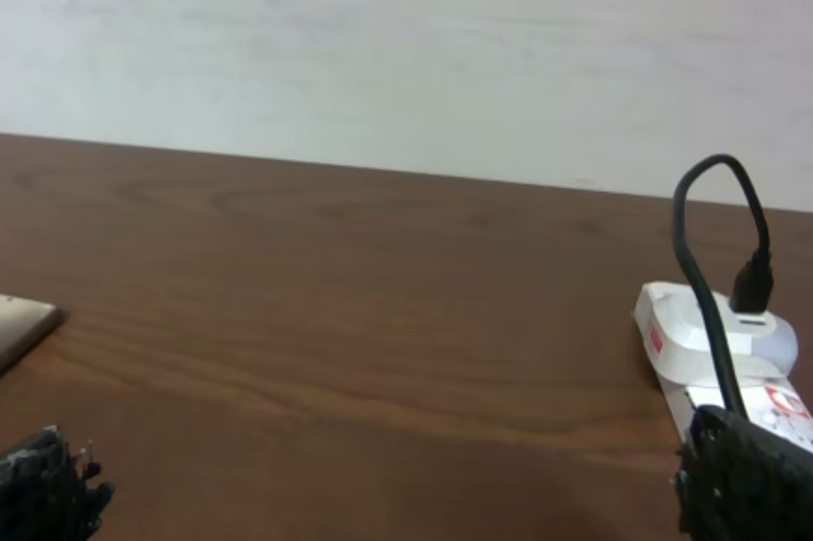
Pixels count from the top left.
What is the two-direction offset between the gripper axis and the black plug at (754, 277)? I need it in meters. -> right by 0.212; down by 0.076
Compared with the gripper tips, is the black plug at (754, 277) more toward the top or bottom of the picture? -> top
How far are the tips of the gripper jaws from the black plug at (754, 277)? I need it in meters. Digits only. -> 0.317
